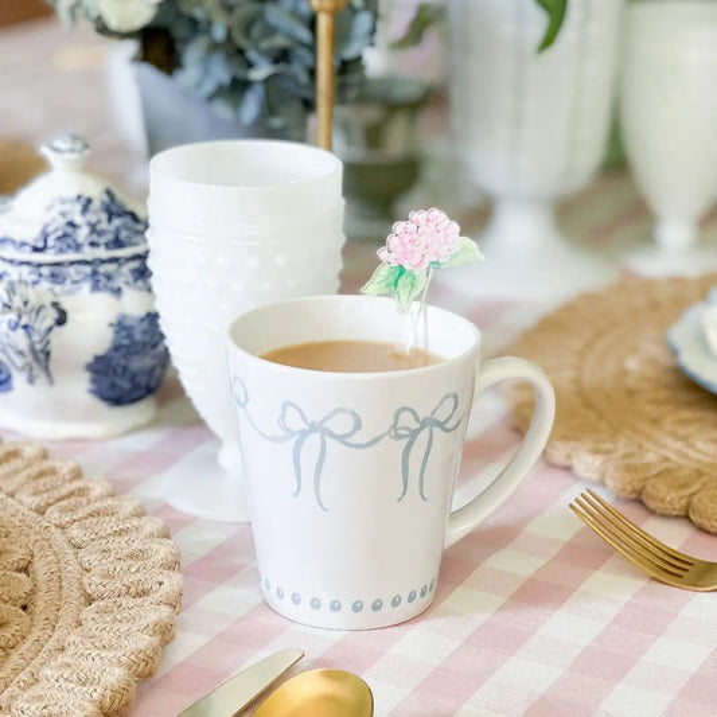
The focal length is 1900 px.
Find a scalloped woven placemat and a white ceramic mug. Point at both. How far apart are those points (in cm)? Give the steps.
Scalloped woven placemat: pixel (628, 396), depth ≈ 84.8 cm
White ceramic mug: pixel (362, 458), depth ≈ 65.6 cm
Difference across the image ≈ 12.1 cm
Depth difference = 84.8 - 65.6 = 19.2 cm
Distance = √(difference across the image² + depth difference²) = √(12.1² + 19.2²) = 22.7 cm
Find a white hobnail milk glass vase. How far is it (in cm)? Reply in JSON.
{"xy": [233, 272], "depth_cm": 73.6}
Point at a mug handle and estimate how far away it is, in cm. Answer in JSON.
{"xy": [523, 451], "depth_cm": 71.3}
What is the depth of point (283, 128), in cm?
97.9
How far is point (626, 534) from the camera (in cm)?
72.2
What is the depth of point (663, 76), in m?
1.022
